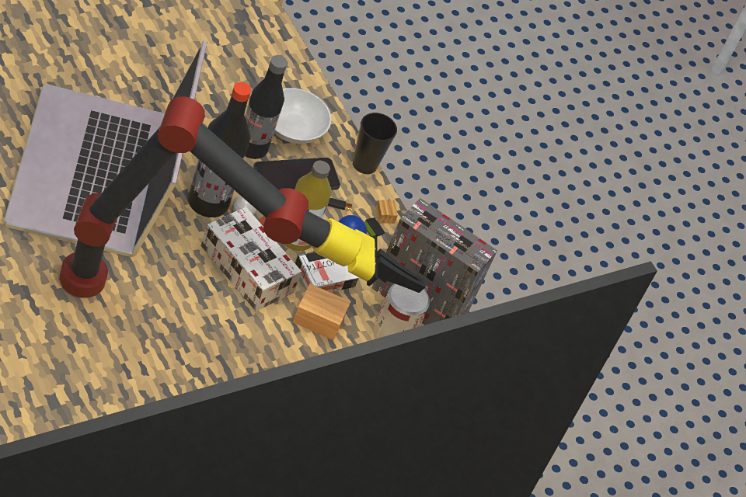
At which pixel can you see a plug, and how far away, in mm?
[339,204], 3937 mm

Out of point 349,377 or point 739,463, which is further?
point 739,463

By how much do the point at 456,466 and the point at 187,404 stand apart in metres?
0.740

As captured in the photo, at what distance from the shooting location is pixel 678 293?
4905 mm

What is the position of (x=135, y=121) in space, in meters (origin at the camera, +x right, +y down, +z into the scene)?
(-0.431, -0.231, 3.933)

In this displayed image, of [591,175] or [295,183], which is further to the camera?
[591,175]

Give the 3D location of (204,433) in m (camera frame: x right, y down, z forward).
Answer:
(-0.239, 0.263, 3.071)

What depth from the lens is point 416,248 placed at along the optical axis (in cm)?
371.4

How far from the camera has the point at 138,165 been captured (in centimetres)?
342.5

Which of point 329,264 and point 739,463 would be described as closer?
point 329,264

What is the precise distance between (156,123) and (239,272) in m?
0.377

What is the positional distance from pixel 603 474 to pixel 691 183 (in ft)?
2.997

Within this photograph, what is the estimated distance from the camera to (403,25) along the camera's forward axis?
522.8 centimetres

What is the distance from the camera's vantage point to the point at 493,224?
4.897m

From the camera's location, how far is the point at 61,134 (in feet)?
12.702

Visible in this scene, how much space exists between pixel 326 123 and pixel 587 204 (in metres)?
1.152

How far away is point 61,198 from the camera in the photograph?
378.1 centimetres

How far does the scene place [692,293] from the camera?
4.916 meters
